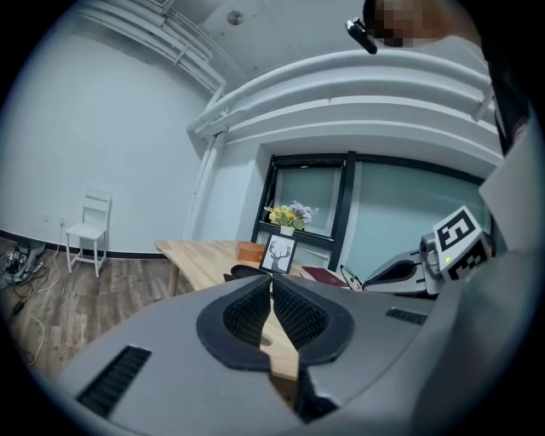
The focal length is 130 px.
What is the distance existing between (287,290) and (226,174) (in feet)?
5.710

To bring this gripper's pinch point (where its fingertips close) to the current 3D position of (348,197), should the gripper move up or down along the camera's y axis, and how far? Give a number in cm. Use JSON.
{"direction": "up", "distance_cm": 20.7}

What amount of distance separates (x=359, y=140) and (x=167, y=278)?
8.187ft

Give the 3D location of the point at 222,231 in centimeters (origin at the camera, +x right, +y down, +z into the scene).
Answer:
(-57.3, 18.8, 145.5)

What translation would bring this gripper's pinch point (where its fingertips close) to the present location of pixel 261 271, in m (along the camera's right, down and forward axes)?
(-0.051, 0.183, 0.405)

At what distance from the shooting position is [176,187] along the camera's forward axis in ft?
5.207

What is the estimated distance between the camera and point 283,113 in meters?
1.068

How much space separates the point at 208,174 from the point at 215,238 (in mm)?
822

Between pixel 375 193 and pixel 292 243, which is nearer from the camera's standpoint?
pixel 292 243

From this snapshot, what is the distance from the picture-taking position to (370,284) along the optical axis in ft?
0.524

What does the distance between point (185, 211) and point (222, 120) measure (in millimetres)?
1388

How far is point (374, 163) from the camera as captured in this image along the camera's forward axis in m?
1.006

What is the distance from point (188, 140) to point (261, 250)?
6.466 feet

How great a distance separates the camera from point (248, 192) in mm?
1357

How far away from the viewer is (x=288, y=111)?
1044 mm

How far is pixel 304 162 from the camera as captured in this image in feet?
4.360

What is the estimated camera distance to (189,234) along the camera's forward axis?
1.494 m

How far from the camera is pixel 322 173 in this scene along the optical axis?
4.425 feet

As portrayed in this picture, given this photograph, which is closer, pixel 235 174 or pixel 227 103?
pixel 227 103

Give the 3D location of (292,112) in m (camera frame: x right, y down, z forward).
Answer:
(0.201, -0.972, 1.020)

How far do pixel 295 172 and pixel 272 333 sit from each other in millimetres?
1549

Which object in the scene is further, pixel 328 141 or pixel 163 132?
pixel 163 132

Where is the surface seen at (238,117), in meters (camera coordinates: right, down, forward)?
(-0.359, -1.063, 1.168)

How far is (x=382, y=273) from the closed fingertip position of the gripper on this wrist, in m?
0.183

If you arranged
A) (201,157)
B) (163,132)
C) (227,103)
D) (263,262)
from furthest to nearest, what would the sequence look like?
(201,157), (163,132), (227,103), (263,262)

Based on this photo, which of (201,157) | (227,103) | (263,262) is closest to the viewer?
(263,262)

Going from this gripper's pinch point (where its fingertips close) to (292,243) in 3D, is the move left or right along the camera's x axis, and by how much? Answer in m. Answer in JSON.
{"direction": "right", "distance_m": 0.099}
